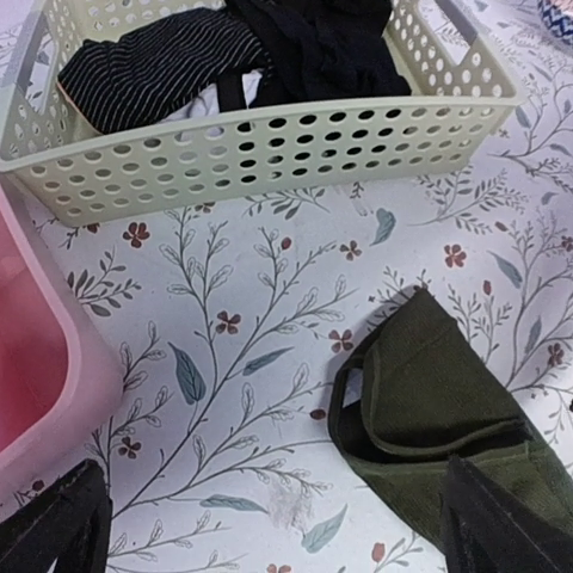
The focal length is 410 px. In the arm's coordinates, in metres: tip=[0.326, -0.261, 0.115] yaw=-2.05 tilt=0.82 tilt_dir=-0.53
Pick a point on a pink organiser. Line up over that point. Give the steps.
Pink organiser: at (7, 375)
Going straight down, the gripper lands at: (265, 459)
Gap right in the image: about -0.141 m
Gap up in the image: about 0.034 m
Image right, in the arm's axes = (cos(yaw), sin(yaw)) = (cos(-2.05), sin(-2.05)) = (-0.461, -0.887)
Image up, in the arm's axes = (-sin(yaw), cos(yaw)) = (0.887, -0.461)
Move = gap right * image right + gap up * image up = -0.141 * (-0.461, -0.887) + 0.034 * (0.887, -0.461) = (0.095, 0.109) m
New position = tip + move = (0.326, -0.261) + (0.095, 0.109) = (0.421, -0.152) m
Length of the move = sqrt(0.095^2 + 0.109^2) = 0.145 m
Already lined up (within 0.02 m)? 0.145 >= 0.02, so no
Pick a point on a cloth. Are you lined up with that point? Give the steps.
Cloth: at (129, 82)
Going straight down, the gripper lands at: (265, 459)
Gap right in the image: about -0.089 m
Gap up in the image: about 0.214 m
Image right, in the arm's axes = (cos(yaw), sin(yaw)) = (cos(-2.05), sin(-2.05)) = (-0.461, -0.887)
Image up, in the arm's axes = (-sin(yaw), cos(yaw)) = (0.887, -0.461)
Move = gap right * image right + gap up * image up = -0.089 * (-0.461, -0.887) + 0.214 * (0.887, -0.461) = (0.231, -0.020) m
New position = tip + move = (0.326, -0.261) + (0.231, -0.020) = (0.557, -0.281) m
Length of the move = sqrt(0.231^2 + (-0.020)^2) = 0.232 m
Lined up (within 0.02 m)? 0.232 >= 0.02, so no
